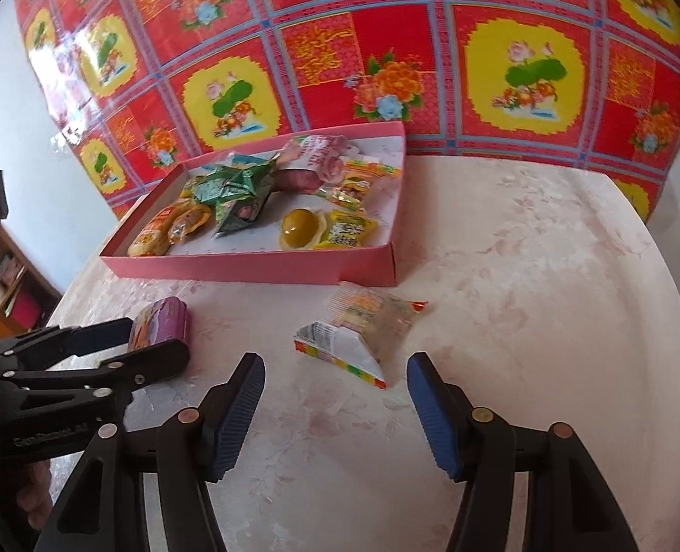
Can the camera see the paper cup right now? no
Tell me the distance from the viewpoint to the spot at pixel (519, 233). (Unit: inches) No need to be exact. approximately 7 in
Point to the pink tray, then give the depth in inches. (250, 270), 7 in
